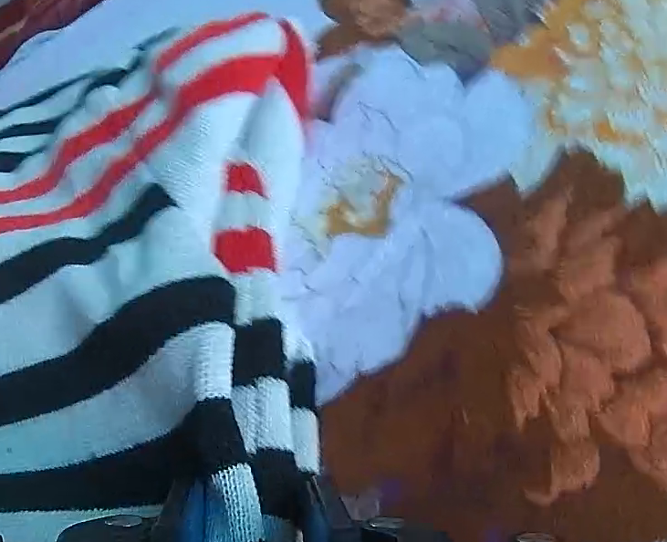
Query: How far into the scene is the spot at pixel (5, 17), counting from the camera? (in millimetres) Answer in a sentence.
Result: The spot at pixel (5, 17) lies at roughly 1581 millimetres from the camera.
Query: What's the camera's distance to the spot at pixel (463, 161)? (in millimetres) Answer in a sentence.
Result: Seen from the camera, the spot at pixel (463, 161) lies at a depth of 225 millimetres.
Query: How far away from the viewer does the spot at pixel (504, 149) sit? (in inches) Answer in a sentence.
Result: The camera sees the spot at pixel (504, 149) at a depth of 8.7 inches.
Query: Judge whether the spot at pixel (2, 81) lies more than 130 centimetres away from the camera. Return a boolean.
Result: False
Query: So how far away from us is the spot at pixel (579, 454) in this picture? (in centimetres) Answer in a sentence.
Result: The range from the camera to the spot at pixel (579, 454) is 14.6 centimetres.
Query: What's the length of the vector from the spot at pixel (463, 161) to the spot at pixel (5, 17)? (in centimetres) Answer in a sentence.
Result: A straight line from the spot at pixel (463, 161) to the spot at pixel (5, 17) would be 175.5 centimetres long.
